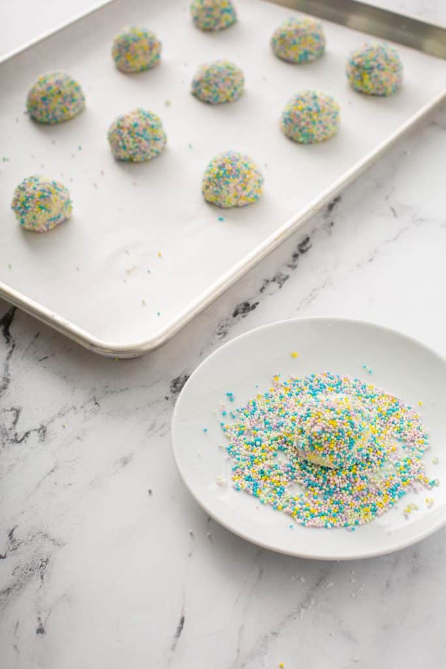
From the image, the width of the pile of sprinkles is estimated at one hundred eleven millimetres.
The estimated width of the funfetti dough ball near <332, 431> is thirty-nine millimetres.
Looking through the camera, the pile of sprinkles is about five hundred eighty-nine millimetres away.
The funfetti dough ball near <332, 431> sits five hundred seventy-nine millimetres from the camera.
